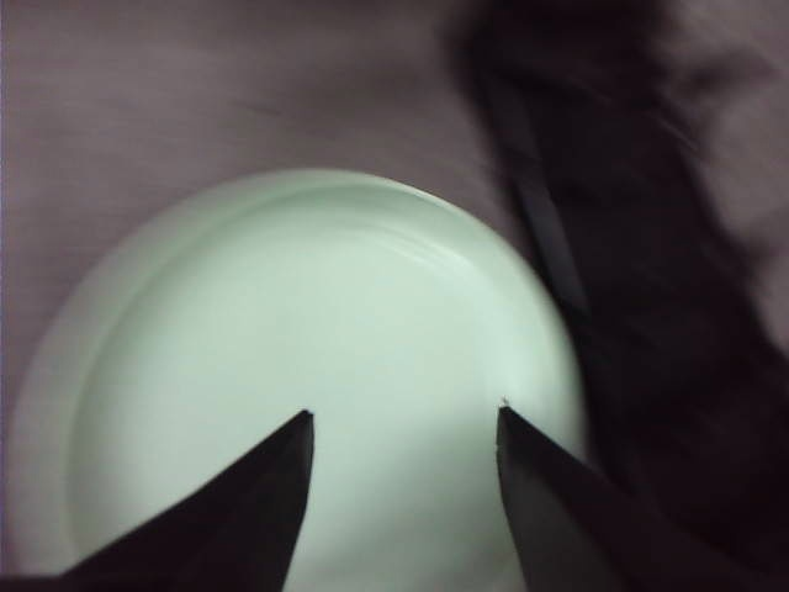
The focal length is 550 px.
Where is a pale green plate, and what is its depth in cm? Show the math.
Pixel: (347, 296)
Edge pixels: (35, 360), (579, 400)
Apparent size = √((579 − 35)² + (400 − 360)²) = 545 px
True size ≈ 24.7 cm
Distance from the camera = focal length × true size ÷ apparent size = 550 × 24.7 ÷ 545 = 24.9 cm
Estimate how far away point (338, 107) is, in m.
0.285
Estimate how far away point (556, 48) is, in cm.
30.1
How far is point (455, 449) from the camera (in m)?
0.261
